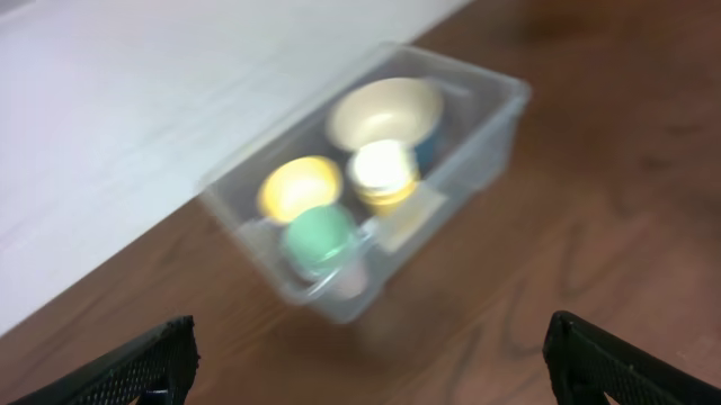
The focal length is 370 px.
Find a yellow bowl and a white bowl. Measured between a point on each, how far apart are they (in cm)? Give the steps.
Yellow bowl: pixel (301, 187), depth ≈ 56.8 cm
White bowl: pixel (391, 110), depth ≈ 59.0 cm
Offset across the image ≈ 18.8 cm
Depth offset = 59.0 - 56.8 = 2.2 cm
Straight-line distance = √(offset across the image² + depth offset²) = √(18.8² + 2.2²) = 18.9 cm
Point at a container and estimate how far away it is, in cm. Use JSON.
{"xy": [484, 95], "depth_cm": 49.8}
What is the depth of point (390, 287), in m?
0.487
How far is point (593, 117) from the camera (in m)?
0.572
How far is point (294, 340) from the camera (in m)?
0.475
